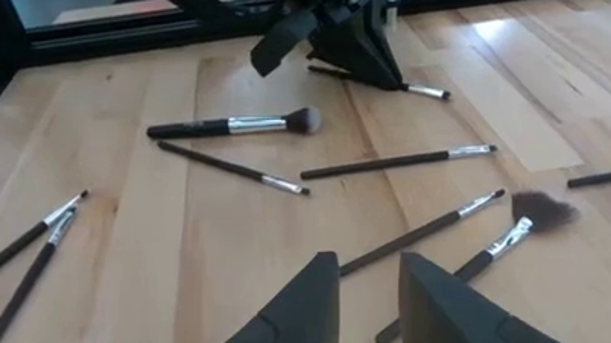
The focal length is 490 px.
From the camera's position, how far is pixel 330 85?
45.0cm

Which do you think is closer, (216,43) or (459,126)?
(459,126)

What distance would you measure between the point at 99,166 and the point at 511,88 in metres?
0.340

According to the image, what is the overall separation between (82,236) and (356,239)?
17.5 cm

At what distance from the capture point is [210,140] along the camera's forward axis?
397mm

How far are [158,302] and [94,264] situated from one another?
57mm

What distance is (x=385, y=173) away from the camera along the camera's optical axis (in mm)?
340

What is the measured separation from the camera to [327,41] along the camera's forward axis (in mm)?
424

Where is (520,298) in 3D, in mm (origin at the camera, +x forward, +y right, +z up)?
(247, 111, -65)

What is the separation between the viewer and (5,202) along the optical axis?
0.357 metres

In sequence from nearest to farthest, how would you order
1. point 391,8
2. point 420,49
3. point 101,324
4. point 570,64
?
point 101,324, point 570,64, point 420,49, point 391,8

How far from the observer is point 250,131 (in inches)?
15.83

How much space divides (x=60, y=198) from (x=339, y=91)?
23.8cm

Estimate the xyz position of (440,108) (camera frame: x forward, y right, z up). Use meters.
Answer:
(0.401, 0.110, 0.051)

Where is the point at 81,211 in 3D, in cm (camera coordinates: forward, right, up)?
(34.1, -15.2, -2.8)

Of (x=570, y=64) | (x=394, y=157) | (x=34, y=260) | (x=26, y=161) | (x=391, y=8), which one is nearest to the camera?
(x=34, y=260)

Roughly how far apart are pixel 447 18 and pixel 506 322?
20.84 inches

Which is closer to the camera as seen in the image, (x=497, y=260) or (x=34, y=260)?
(x=497, y=260)

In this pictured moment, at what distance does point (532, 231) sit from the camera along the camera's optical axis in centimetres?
28.2

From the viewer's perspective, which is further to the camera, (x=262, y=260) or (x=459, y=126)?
(x=459, y=126)

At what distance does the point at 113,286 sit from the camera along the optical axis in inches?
11.13

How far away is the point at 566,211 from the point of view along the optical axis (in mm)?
292

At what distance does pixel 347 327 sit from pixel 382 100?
227mm
